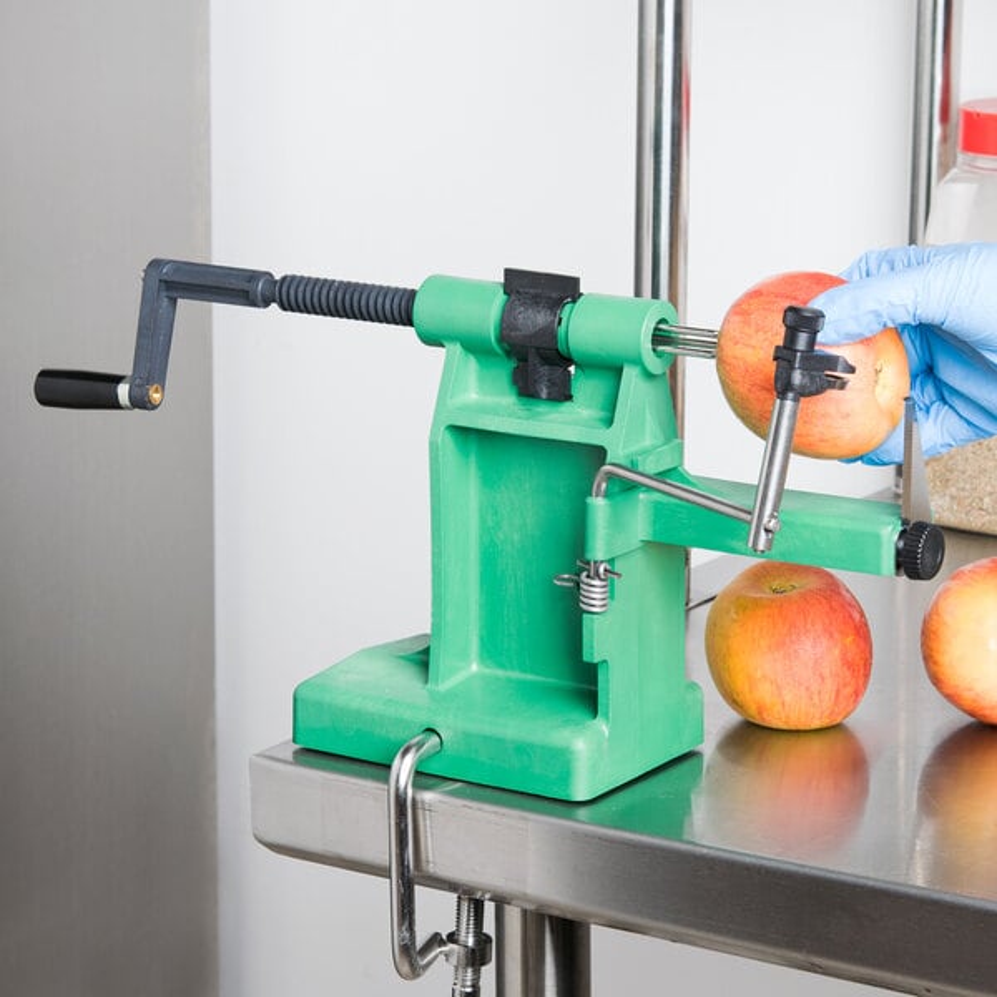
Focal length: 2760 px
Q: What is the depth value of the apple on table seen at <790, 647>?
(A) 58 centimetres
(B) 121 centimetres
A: B
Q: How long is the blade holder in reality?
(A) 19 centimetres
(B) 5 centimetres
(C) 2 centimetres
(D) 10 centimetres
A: D
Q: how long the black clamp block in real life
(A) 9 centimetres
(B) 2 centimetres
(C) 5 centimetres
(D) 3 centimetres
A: C
